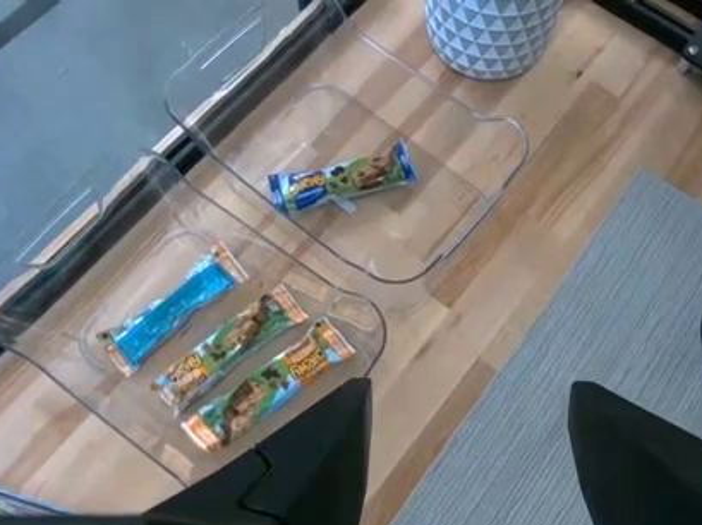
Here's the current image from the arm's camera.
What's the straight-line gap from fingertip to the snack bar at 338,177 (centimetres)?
43 cm.
